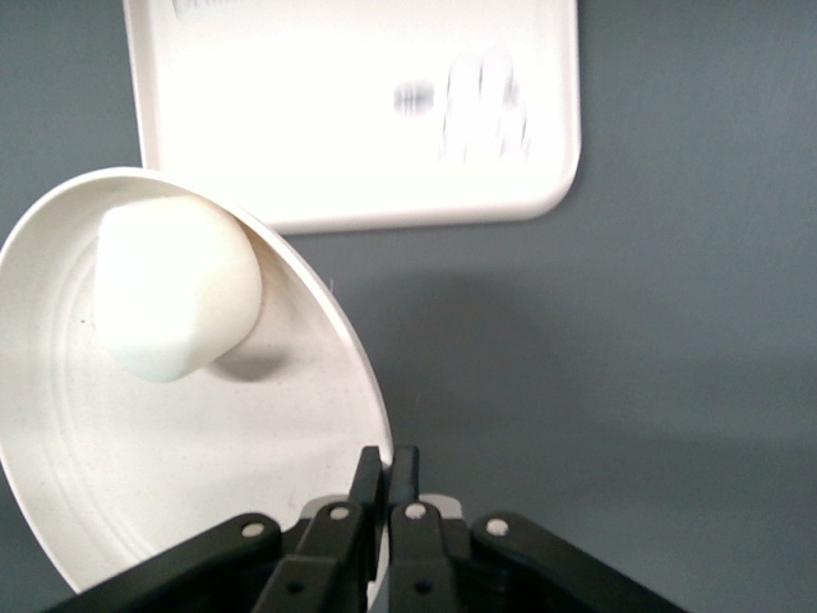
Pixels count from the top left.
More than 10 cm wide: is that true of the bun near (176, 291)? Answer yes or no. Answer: No.
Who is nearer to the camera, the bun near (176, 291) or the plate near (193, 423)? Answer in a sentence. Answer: Between the plate near (193, 423) and the bun near (176, 291), the nearer to the camera turns out to be the bun.
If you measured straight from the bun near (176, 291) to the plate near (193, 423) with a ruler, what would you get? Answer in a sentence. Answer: The estimated distance from the plate near (193, 423) to the bun near (176, 291) is 7.2 cm.
